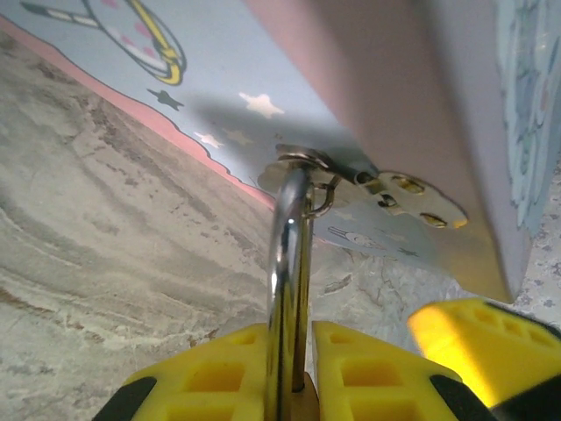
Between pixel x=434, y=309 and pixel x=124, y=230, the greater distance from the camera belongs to pixel x=434, y=309.
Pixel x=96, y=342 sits 86 mm from the camera.
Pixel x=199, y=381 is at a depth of 70 mm.
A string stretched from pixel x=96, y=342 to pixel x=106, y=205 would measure 35 mm.
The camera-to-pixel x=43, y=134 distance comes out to 69 mm.
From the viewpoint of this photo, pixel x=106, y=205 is 81 mm away.
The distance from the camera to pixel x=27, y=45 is 64 mm.
